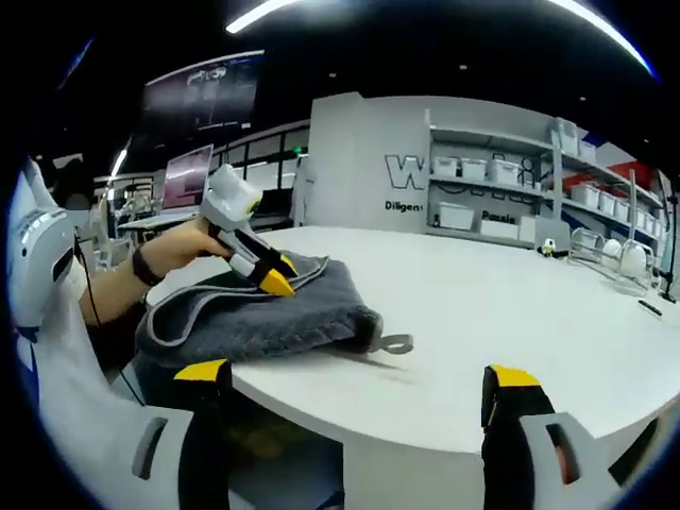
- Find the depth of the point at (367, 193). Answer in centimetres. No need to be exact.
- Roughly 294 cm
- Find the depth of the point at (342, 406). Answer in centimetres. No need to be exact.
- Roughly 14 cm
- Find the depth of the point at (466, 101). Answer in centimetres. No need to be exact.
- Roughly 218 cm
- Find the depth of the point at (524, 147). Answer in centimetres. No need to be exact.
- Roughly 175 cm
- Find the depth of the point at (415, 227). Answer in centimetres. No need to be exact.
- Roughly 283 cm
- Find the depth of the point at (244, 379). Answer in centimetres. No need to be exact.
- Roughly 16 cm
